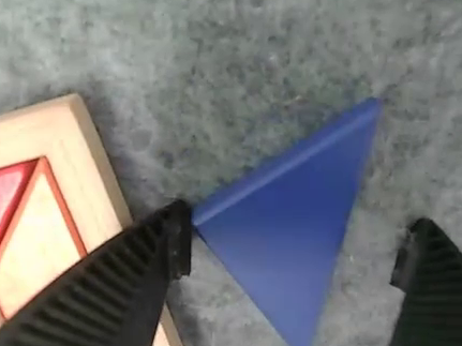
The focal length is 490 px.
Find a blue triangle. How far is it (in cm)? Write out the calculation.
Location: (274, 226)
Edge pixels: (217, 192), (344, 230)
Span in pixels = sqrt((344 - 217)**2 + (230 - 192)**2) = 133 px
Physical span ~ 3.4 cm
Depth = focal length * physical span / span in pixels = 490 * 3.4 / 133 = 12.5 cm
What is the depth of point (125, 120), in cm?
13.0
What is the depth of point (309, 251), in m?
0.127
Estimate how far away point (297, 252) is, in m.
0.127
